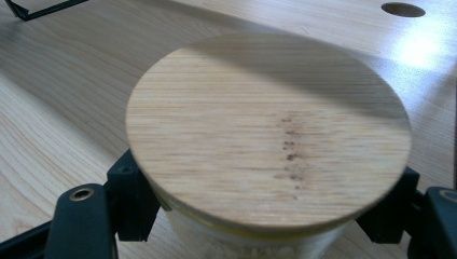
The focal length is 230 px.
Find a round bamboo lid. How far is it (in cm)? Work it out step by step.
Position in the image: (269, 130)
Endpoints: (127, 107), (400, 176)
Size in pixels = sqrt((400 - 127)^2 + (176 - 107)^2) = 282 px
Actual size ≈ 5.1 cm
Depth = focal length * actual size / size in pixels = 230 * 5.1 / 282 = 4.2 cm
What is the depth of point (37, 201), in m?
0.13
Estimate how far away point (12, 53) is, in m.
0.24
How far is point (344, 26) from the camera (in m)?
0.27
